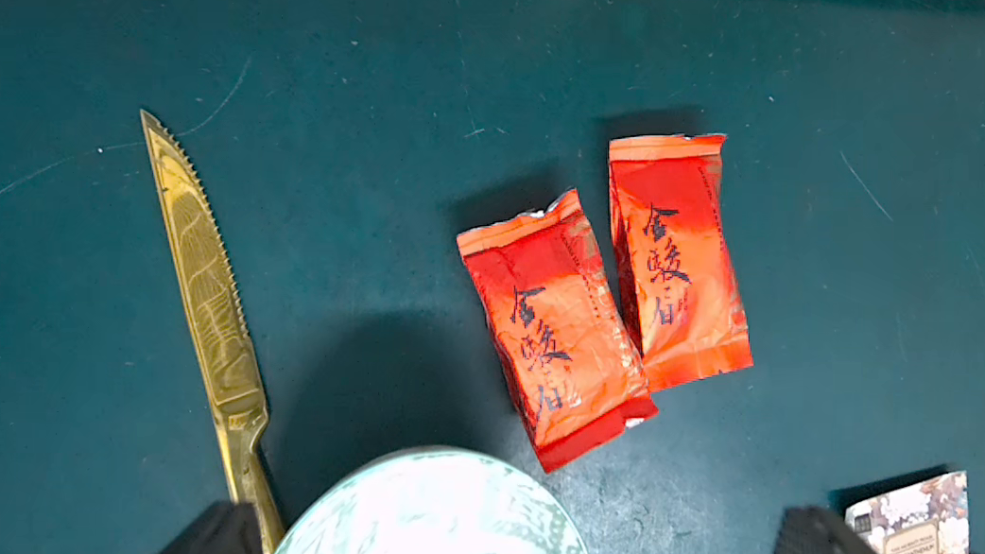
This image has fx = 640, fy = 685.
In a Ken Burns effect going from the packet near x=571, y=362 to the gold serrated knife near x=199, y=256, does the view drift right or left?

left

Which of the packet near x=571, y=362 or the gold serrated knife near x=199, y=256 sits with a smaller gap to the image's upper border?

the gold serrated knife

If the image is read out row by row starting from the top, is the gold serrated knife near x=199, y=256 reached before the packet near x=571, y=362?

yes

In a frame centered on the packet near x=571, y=362 with image x pointing right, is the x coordinate of the gold serrated knife near x=199, y=256 negative or positive?

negative

